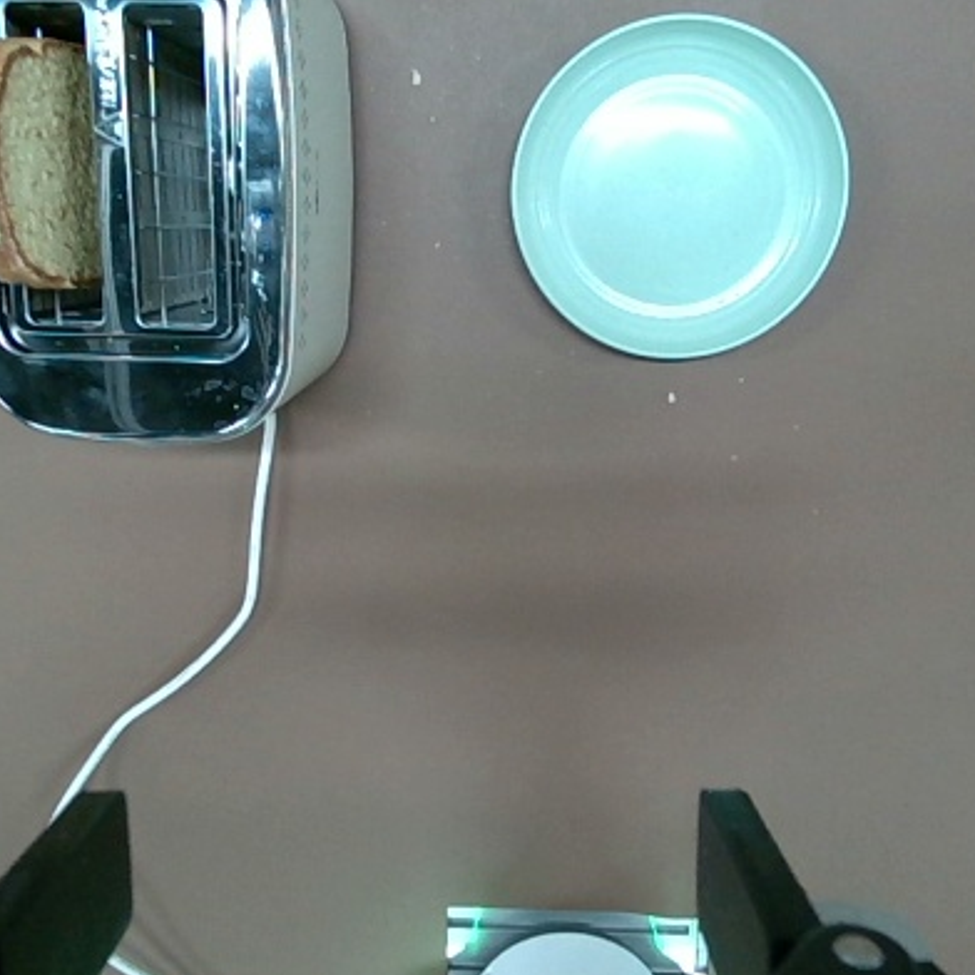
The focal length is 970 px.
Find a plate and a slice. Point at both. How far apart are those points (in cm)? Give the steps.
Plate: pixel (682, 175), depth ≈ 58.4 cm
Slice: pixel (26, 113), depth ≈ 39.9 cm
Difference in the image plane ≈ 31.3 cm
Depth difference = 58.4 - 39.9 = 18.5 cm
Distance = sqrt(difference in the image plane^2 + depth difference^2) = sqrt(31.3^2 + 18.5^2) = 36.4 cm
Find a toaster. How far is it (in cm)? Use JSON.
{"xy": [212, 317], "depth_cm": 44.2}
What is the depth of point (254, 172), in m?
0.42
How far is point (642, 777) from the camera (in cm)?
68.3
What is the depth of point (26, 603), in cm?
67.1
